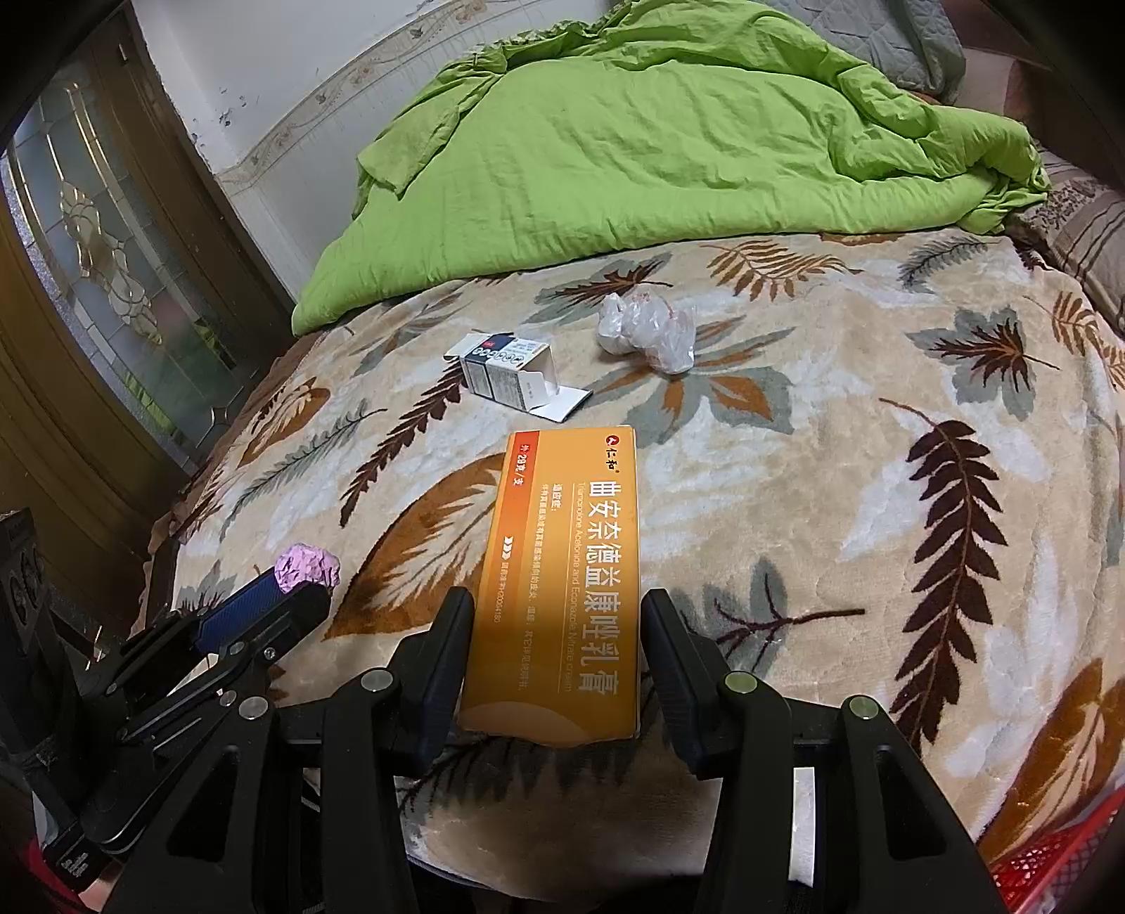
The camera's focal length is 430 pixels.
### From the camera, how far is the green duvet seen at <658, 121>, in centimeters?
About 42 centimeters.

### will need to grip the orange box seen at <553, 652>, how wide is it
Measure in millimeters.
Just about 45 millimeters.

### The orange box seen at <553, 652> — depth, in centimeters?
That's 11 centimeters.

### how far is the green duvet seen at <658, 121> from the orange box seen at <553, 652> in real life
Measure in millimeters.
Looks like 637 millimeters.

